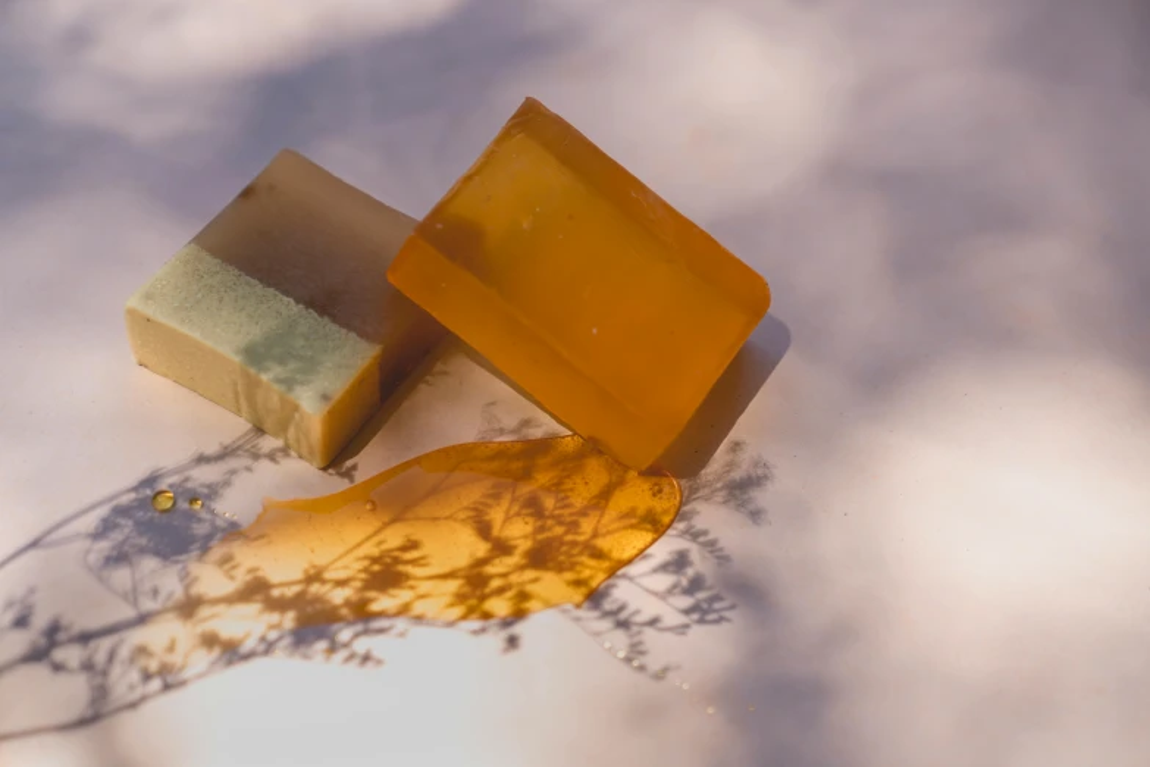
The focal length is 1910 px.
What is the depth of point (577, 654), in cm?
43.0
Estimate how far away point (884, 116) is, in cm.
53.1
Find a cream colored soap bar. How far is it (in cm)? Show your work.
Pixel: (288, 310)
Edges: (135, 357), (411, 228)
Size in pixels = √((411 - 135)² + (357 - 228)²) = 305 px
Physical size ≈ 7.2 cm
Depth = focal length × physical size / size in pixels = 1910 × 7.2 / 305 = 45.1 cm
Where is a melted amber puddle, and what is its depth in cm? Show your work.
Pixel: (428, 545)
Edges: (154, 620), (679, 488)
Size in pixels = √((679 - 154)² + (620 - 488)²) = 541 px
Physical size ≈ 12.6 cm
Depth = focal length × physical size / size in pixels = 1910 × 12.6 / 541 = 44.5 cm
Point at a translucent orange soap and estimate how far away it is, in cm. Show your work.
Pixel: (582, 287)
Edges: (456, 184), (708, 387)
Size in pixels = √((708 - 456)² + (387 - 184)²) = 324 px
Physical size ≈ 7.5 cm
Depth = focal length × physical size / size in pixels = 1910 × 7.5 / 324 = 44.2 cm
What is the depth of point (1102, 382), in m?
0.49
